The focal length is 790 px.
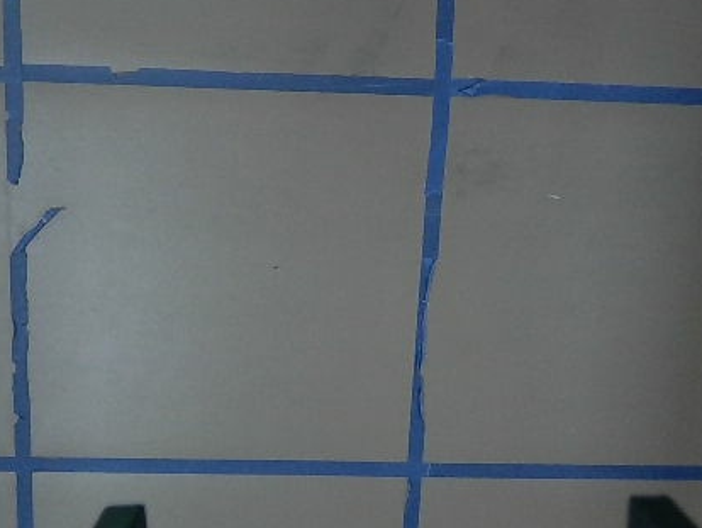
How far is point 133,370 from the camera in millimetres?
474

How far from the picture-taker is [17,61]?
0.432 m

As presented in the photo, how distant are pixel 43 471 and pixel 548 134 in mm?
367

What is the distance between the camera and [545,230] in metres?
0.475

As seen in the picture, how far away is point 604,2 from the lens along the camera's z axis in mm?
449

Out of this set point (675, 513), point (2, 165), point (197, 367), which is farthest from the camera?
point (197, 367)

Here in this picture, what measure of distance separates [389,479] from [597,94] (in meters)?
0.266

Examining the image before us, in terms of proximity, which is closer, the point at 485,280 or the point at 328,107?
the point at 328,107

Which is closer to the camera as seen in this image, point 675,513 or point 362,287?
point 675,513

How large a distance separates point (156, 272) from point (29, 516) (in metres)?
0.176

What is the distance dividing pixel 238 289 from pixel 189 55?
138mm

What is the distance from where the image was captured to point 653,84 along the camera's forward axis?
1.513 feet

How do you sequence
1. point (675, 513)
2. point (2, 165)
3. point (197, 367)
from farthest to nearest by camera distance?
point (197, 367) > point (2, 165) > point (675, 513)

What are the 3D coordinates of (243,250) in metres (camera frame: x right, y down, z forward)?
(-0.064, -0.008, 0.463)

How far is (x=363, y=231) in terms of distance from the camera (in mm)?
467

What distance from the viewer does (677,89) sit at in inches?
18.23

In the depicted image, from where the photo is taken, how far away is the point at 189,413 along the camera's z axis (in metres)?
0.482

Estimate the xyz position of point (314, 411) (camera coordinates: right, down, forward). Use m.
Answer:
(-0.023, 0.091, 0.488)

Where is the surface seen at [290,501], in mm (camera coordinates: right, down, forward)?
(-38, 149, 499)

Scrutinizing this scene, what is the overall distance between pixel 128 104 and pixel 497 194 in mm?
221

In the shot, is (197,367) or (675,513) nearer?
(675,513)

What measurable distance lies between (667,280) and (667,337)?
0.117 feet

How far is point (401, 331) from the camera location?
18.95 inches
